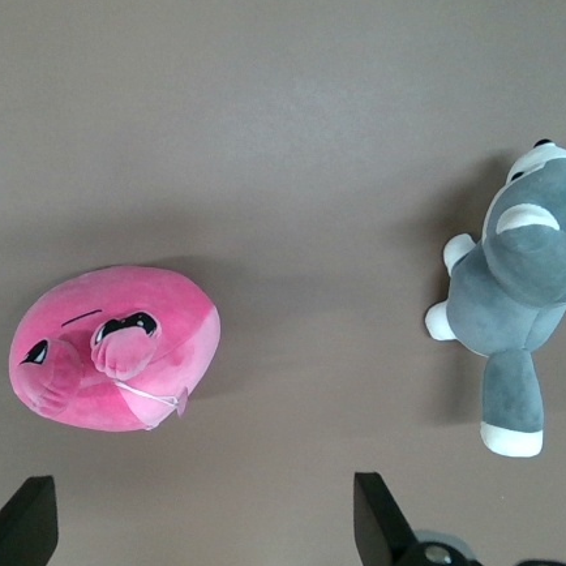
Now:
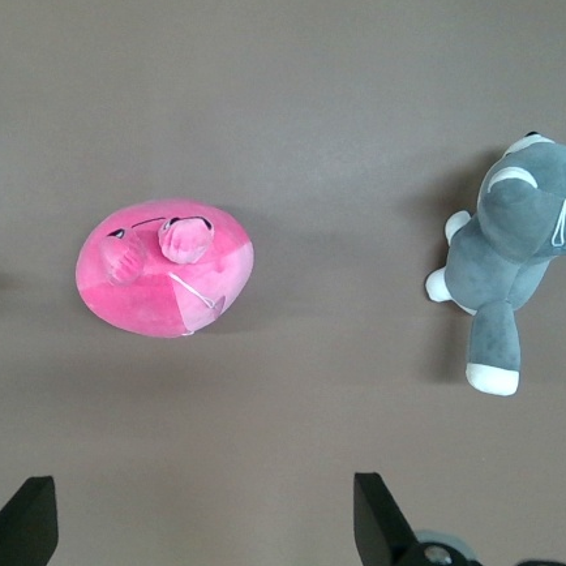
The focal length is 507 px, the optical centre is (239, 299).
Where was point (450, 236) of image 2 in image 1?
[450, 266]
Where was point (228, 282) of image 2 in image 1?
[190, 370]
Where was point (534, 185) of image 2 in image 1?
[555, 228]
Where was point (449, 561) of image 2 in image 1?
on the gripper
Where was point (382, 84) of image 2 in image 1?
[354, 89]
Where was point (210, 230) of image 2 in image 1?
[155, 331]
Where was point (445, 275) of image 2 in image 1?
[448, 314]
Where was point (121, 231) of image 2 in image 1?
[44, 346]
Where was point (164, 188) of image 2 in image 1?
[106, 244]
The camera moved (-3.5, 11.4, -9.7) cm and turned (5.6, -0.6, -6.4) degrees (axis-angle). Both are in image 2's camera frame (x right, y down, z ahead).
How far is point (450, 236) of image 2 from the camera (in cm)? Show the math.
Match in image 1: (450, 266)
Lens distortion: small
Corrected for the turn = (450, 266) rotated by (-5.6, 0.6, 6.4) degrees = (456, 340)
Parallax in y = 340 - 236 = 104 px
Pixels from centre = 340 - 299 = 41 px
Depth = (focal length * move down - pixels from centre * move ahead) / parallax = (507 * 11.4 - 41 * (-9.7)) / 104 = (5779.8 - (-397.7)) / 104 = 6177.5 / 104 = 59.4 cm
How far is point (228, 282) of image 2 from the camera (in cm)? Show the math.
Match in image 1: (190, 370)
Lens distortion: small
Corrected for the turn = (190, 370) rotated by (-5.6, 0.6, 6.4) degrees = (184, 415)
Parallax in y = 415 - 282 = 133 px
Pixels from centre = 415 - 299 = 116 px
Depth = (focal length * move down - pixels from centre * move ahead) / parallax = (507 * 11.4 - 116 * (-9.7)) / 133 = (5779.8 - (-1125.2)) / 133 = 6905 / 133 = 51.9 cm
